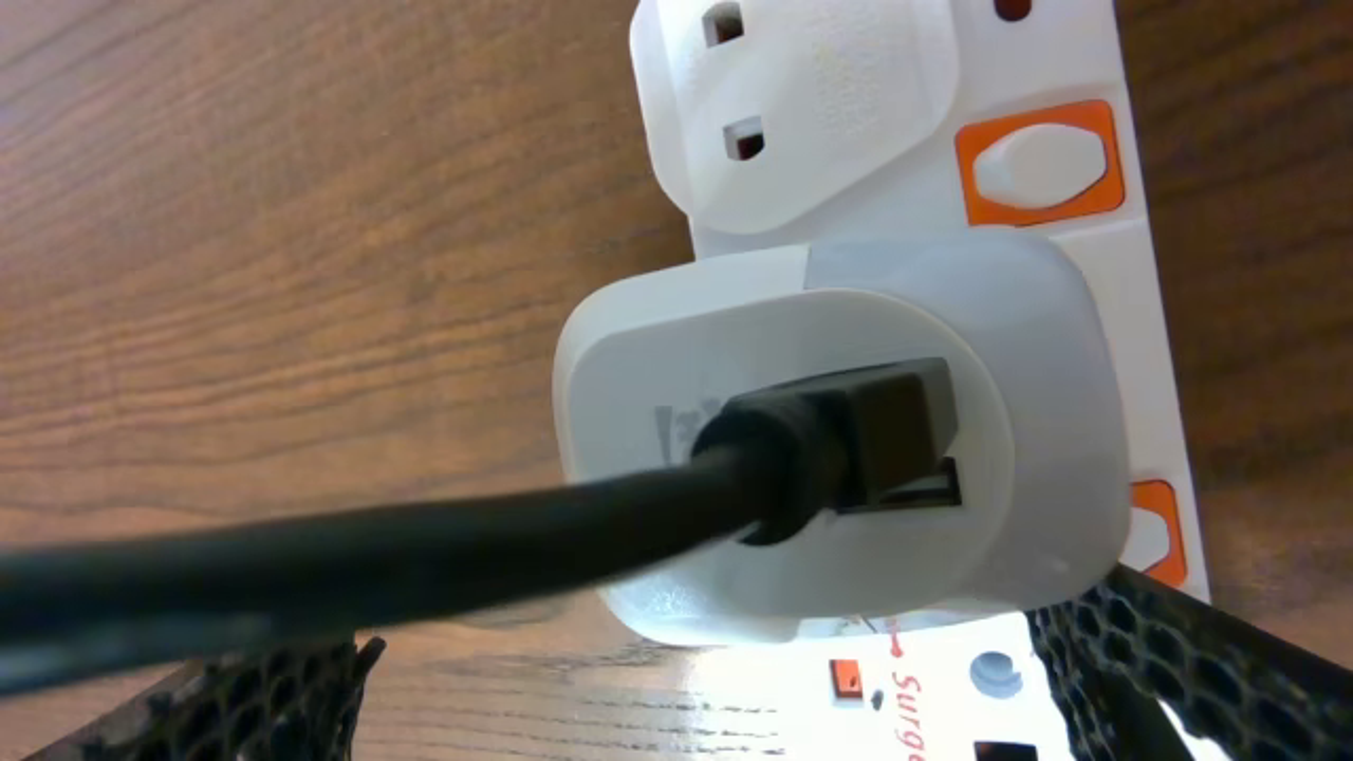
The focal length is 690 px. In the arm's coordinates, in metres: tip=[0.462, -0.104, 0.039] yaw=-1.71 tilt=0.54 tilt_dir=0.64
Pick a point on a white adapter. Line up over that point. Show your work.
White adapter: pixel (726, 326)
Where the gripper would land: (668, 629)
Offset right in the image ≈ 0.011 m
Offset up in the image ≈ 0.042 m
Image right, in the arm's axes = (cos(yaw), sin(yaw)) = (cos(-1.71), sin(-1.71)) = (-0.139, -0.990)
Image up, in the arm's axes = (-sin(yaw), cos(yaw)) = (0.990, -0.139)
Move = offset right × image right + offset up × image up = 0.011 × (-0.139, -0.990) + 0.042 × (0.990, -0.139) = (0.040, -0.017) m
Target = tip + move = (0.462, -0.104) + (0.040, -0.017) = (0.502, -0.121) m
Distance to move = √(0.040² + (-0.017)²) = 0.043 m
Lined up to begin with (within 0.02 m)? 0.043 ≥ 0.02, so no
